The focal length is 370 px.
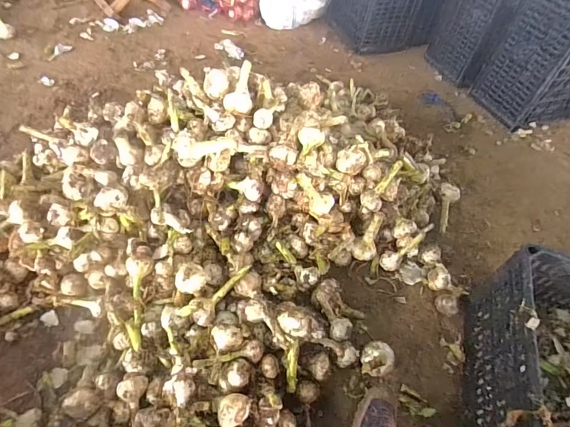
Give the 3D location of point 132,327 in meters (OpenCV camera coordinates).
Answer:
(-0.277, 0.208, 0.653)

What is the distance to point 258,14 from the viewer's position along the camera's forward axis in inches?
62.92

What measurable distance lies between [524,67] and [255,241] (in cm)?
101.9

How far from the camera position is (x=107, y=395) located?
2.073 ft

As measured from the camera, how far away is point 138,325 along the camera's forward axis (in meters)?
0.698

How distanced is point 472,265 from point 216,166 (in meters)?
0.677

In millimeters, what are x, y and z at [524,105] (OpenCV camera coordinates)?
(756, -339, 1186)

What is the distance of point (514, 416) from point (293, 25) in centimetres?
154.7

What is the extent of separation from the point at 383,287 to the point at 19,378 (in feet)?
2.511

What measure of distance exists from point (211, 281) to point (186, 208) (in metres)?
0.168

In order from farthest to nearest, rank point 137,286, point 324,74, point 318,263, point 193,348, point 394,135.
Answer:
point 324,74
point 394,135
point 318,263
point 137,286
point 193,348

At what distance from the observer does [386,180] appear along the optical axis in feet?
2.718

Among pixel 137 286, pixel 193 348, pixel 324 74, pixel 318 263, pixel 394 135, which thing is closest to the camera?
pixel 193 348

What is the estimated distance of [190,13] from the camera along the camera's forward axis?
1620 mm

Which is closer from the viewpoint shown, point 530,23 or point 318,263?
point 318,263

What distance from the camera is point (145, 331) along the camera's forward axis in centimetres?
69.2

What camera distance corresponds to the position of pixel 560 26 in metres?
1.069

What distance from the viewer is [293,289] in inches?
31.18

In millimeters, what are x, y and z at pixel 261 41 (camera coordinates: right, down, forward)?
(-96, -692, 1501)

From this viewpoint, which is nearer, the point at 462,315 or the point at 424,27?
the point at 462,315

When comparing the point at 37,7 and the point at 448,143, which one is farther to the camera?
the point at 37,7

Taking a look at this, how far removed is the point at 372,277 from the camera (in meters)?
0.872

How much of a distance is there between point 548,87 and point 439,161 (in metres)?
0.453
